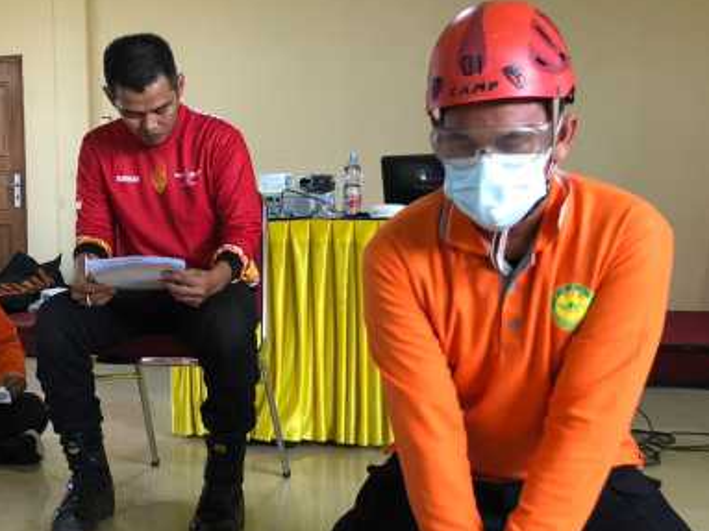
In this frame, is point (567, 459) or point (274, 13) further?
point (274, 13)

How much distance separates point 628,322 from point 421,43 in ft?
16.8

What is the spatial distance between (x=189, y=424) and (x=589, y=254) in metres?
2.08

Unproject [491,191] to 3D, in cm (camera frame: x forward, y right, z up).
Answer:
(124, 18, 10)

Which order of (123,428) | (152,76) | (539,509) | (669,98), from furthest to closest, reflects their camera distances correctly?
1. (669,98)
2. (123,428)
3. (152,76)
4. (539,509)

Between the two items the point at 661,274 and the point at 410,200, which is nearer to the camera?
the point at 661,274

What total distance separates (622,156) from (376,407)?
3.49 meters

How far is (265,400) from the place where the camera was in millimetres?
2986

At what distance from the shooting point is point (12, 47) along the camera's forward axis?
6748 mm

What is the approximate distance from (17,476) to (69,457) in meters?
0.56

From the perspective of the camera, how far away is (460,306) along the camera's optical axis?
52.0 inches

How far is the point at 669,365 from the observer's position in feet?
14.2

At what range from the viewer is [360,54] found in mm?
6207

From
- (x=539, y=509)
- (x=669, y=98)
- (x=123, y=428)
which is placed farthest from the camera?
(x=669, y=98)

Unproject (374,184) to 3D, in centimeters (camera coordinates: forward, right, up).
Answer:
(614, 13, 53)

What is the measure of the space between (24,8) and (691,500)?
19.5 ft

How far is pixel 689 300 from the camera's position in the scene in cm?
575

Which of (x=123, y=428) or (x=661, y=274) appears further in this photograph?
(x=123, y=428)

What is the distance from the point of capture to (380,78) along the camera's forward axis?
6.18 meters

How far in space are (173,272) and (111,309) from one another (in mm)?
255

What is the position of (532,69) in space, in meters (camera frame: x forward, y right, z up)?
(1.21, 0.22, 0.25)

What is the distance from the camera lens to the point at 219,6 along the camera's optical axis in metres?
6.41

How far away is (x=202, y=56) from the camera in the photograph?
6445mm
